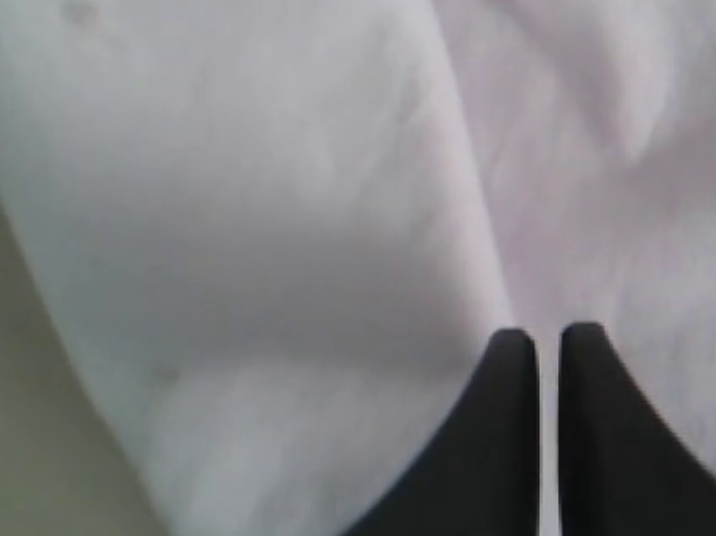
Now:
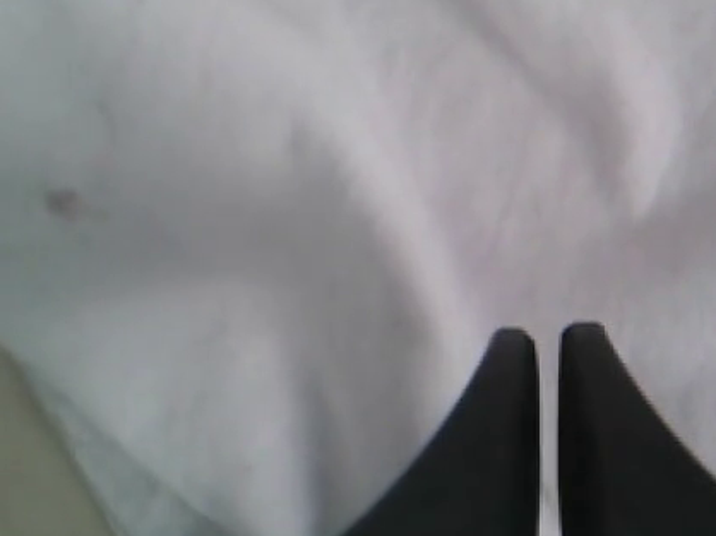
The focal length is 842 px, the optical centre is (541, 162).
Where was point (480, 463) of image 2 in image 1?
on the gripper
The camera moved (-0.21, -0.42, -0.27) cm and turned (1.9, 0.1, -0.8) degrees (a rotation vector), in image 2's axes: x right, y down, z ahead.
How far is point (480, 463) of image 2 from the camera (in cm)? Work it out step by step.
In image 1: it moves with the camera, so can't triangulate
Depth: about 8.2 cm
